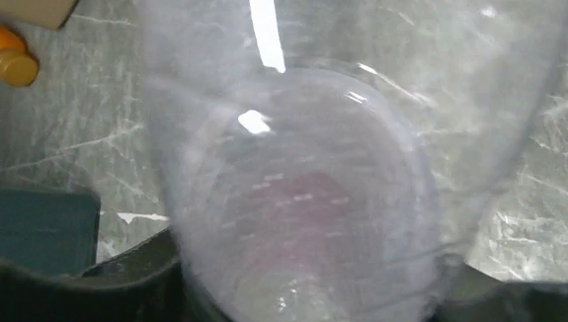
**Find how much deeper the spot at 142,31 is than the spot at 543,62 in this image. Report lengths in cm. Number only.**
17.8

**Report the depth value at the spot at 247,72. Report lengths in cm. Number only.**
40.3

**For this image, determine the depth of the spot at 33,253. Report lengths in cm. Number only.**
39.4

